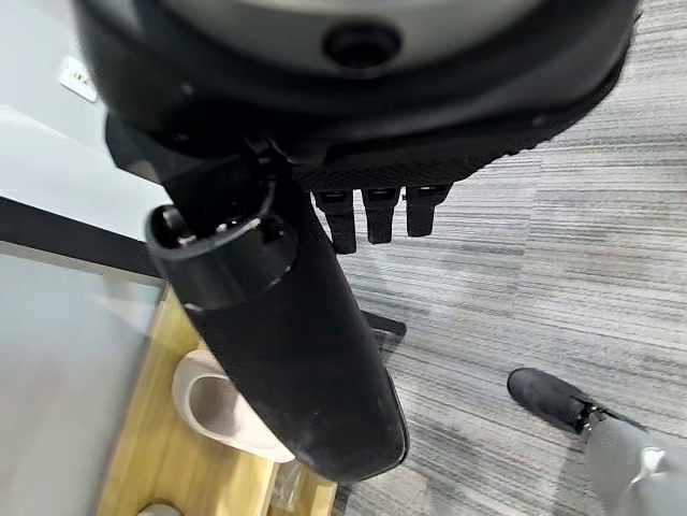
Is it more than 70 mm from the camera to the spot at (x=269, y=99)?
no
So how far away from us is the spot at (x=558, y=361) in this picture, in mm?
524 mm, roughly.
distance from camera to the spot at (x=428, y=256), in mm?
Depth: 661 mm.
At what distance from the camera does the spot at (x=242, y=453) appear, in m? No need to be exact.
About 0.41 m.
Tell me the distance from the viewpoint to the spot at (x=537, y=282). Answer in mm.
It's about 567 mm away.
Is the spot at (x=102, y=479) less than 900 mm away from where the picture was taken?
yes
